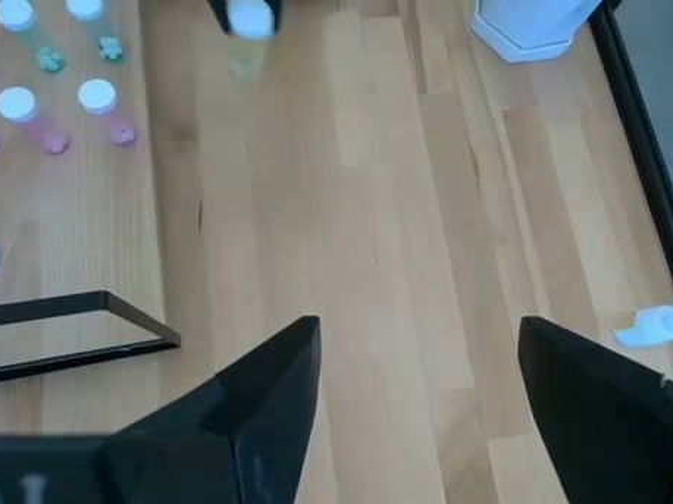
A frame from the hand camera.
left or right from the fingertips to the fallen bottle @ (651, 326) = right
gripper approach distance the fallen bottle @ (651, 326) (cm) = 28.9
